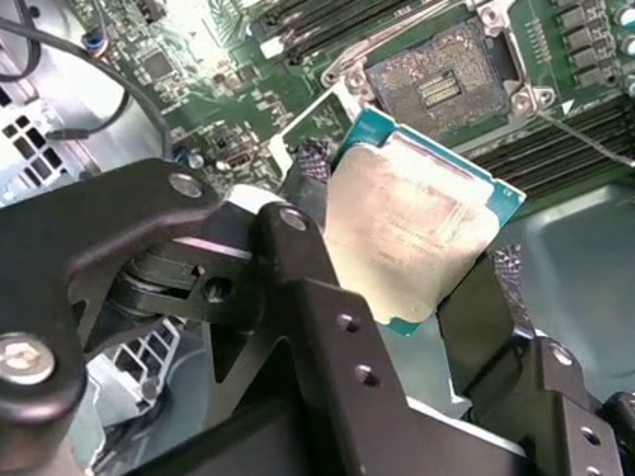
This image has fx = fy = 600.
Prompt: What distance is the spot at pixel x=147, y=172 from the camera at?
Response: 10.3 cm

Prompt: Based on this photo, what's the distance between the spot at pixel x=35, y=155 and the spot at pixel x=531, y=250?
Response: 27.1 cm

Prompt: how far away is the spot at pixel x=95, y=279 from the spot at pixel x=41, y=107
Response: 29.3 cm

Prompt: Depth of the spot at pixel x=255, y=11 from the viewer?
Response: 28.4 cm

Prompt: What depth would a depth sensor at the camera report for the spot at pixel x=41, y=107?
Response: 34.0 cm

